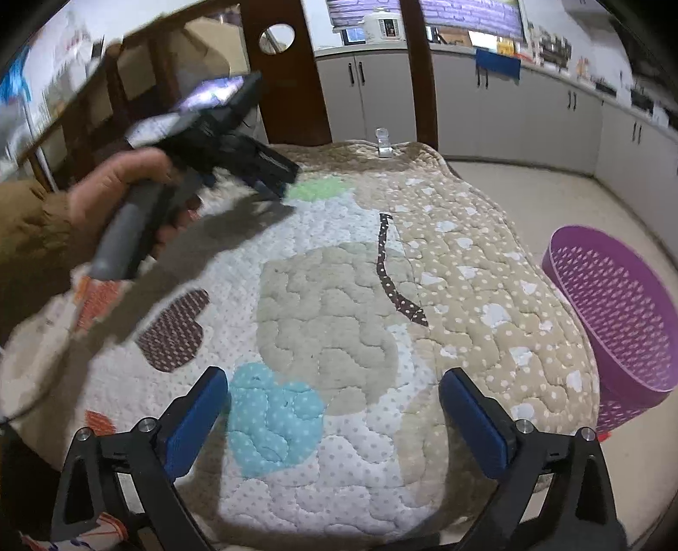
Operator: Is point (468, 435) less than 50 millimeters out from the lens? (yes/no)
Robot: no
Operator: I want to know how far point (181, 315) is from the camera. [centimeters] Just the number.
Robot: 17.0
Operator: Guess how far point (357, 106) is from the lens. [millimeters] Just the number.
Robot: 1282
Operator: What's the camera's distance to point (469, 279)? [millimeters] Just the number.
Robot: 148
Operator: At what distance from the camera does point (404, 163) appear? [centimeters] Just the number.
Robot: 32.8
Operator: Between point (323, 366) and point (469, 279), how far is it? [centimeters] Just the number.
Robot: 10.1
